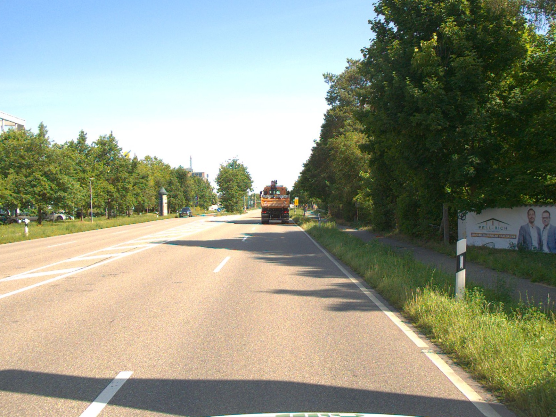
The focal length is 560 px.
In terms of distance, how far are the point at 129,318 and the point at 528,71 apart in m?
17.8

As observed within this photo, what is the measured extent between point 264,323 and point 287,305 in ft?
4.34

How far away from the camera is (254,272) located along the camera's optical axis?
507 inches

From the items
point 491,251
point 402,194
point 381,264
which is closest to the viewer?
point 381,264

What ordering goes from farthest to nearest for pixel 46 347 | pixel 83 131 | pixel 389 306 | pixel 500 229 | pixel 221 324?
1. pixel 83 131
2. pixel 500 229
3. pixel 389 306
4. pixel 221 324
5. pixel 46 347

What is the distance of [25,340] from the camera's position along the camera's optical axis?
6.49 meters

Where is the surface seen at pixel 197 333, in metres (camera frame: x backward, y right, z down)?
(-6.86, -0.98, 1.45)

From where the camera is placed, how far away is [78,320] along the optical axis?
7588 mm

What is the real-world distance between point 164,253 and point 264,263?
4.48m

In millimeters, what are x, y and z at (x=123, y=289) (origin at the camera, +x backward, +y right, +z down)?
(-10339, -2820, 1408)

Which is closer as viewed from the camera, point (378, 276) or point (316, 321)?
point (316, 321)

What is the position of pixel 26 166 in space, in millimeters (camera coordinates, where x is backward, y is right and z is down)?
(-59102, -26178, -4208)

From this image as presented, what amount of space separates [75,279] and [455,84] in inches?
497

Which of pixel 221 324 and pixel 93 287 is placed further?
pixel 93 287

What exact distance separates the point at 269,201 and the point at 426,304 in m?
41.1

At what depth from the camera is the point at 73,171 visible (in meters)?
58.5

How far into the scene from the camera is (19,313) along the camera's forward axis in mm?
8076

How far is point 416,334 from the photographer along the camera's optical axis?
6650mm

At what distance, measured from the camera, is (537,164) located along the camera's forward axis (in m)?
17.9

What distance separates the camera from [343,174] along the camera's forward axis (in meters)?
44.8

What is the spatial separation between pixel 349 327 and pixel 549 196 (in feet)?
43.8

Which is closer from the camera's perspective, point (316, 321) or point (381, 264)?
point (316, 321)

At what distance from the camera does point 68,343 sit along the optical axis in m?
6.31
